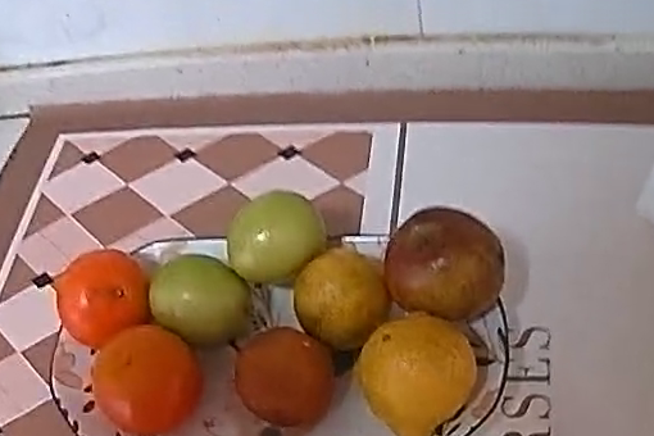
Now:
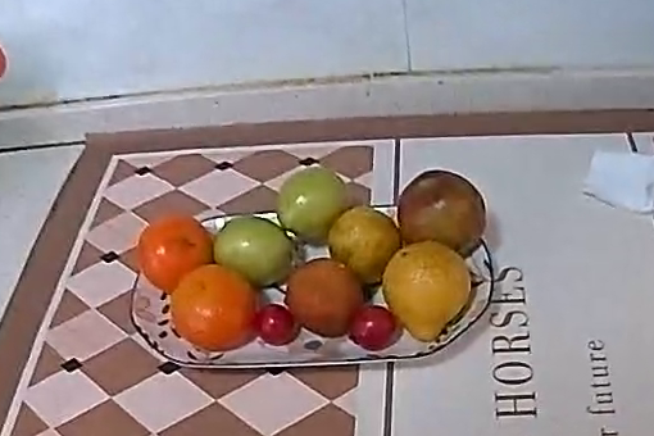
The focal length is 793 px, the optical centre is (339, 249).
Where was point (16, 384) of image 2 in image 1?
out of view
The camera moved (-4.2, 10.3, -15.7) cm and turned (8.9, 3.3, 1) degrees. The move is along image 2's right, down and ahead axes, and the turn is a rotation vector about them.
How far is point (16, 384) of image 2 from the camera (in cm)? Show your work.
Same point in image 1: out of view, so can't triangulate
Estimated depth ≈ 58.8 cm
